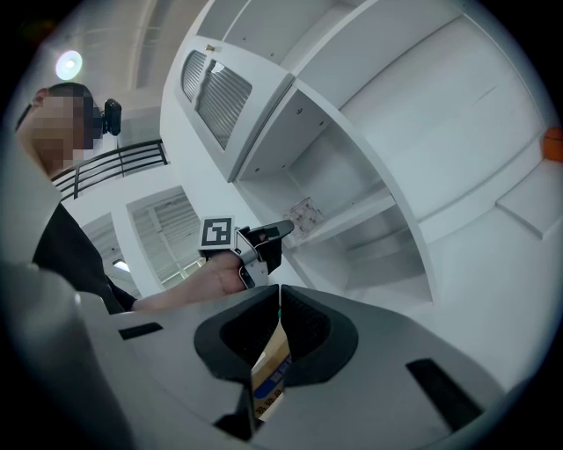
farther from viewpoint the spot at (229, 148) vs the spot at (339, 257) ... The spot at (339, 257).
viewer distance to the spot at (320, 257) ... 0.405 meters.
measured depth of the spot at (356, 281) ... 0.401 meters.
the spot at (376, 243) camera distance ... 0.417 meters.
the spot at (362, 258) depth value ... 0.466 meters.
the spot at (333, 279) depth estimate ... 0.396 meters.
